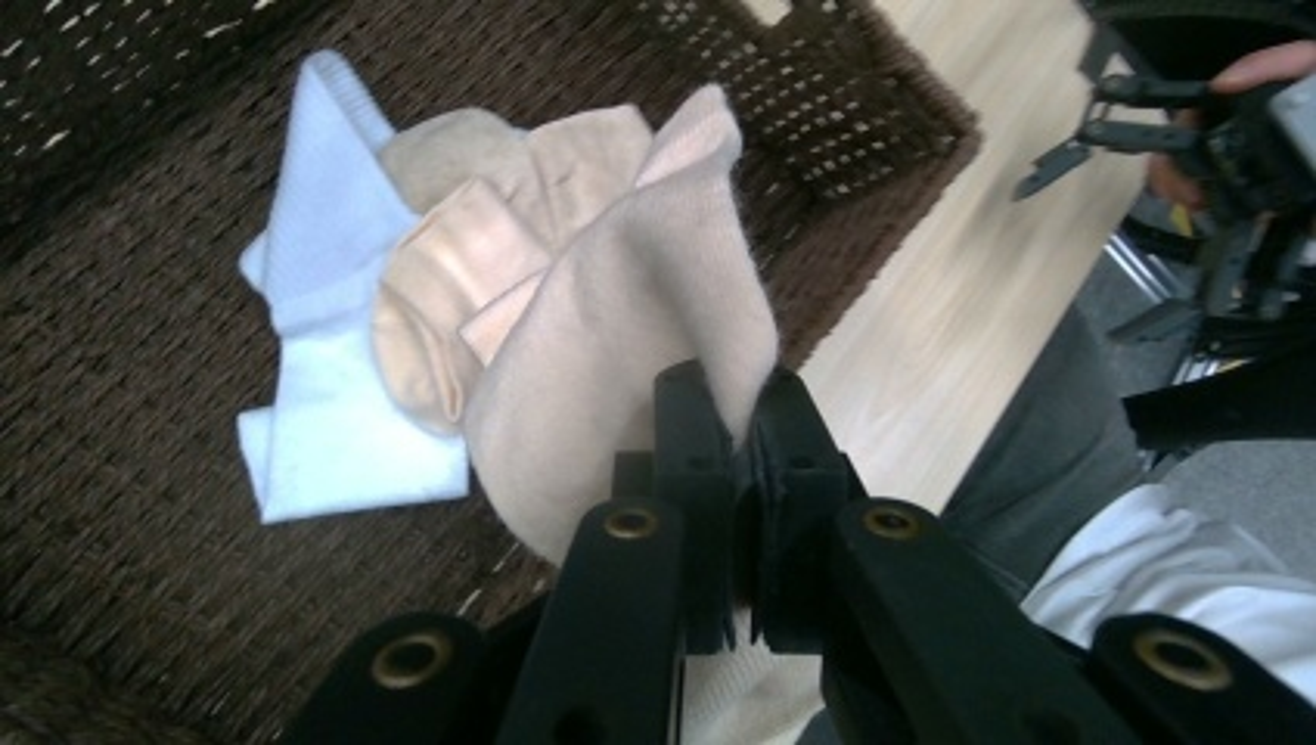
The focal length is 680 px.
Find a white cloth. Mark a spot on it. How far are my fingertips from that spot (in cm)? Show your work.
Where the fingertips would meet: pixel (715, 417), depth ≈ 11.4 cm
White cloth: pixel (339, 457), depth ≈ 28.0 cm
Forward = object depth - fingertip depth = 28.0 - 11.4 = 16.6 cm
Right of the fingertips ≈ -14.3 cm
Down from the fingertips ≈ 2.8 cm
Straight-line distance = sqrt(forward^2 + right^2 + down^2) = sqrt(16.6^2 + (-14.3)^2 + 2.8^2) = 22.1 cm
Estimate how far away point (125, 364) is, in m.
0.270
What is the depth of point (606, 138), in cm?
31.0
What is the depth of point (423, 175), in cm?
28.4
